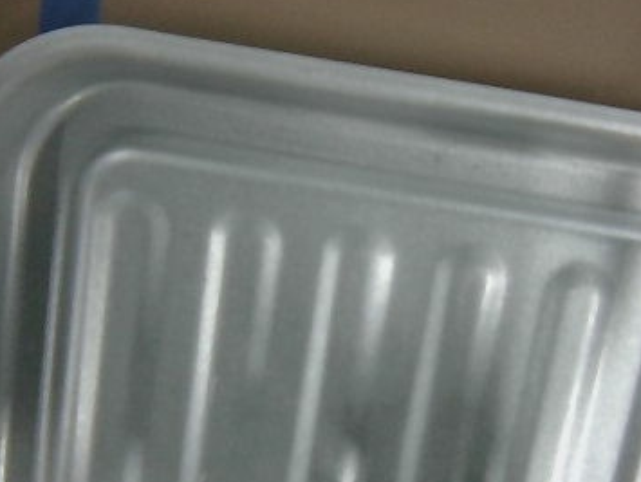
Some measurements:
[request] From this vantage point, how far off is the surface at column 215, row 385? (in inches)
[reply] Approximately 6 inches.
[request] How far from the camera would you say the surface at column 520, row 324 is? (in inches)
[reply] Approximately 6 inches.
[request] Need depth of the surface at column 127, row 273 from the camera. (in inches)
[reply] Approximately 6 inches.
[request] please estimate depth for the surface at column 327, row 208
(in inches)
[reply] Approximately 6 inches.
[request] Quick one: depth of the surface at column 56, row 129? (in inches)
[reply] Approximately 6 inches.
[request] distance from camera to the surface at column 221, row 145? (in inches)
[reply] Approximately 6 inches.
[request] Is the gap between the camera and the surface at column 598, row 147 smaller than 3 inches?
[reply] No.
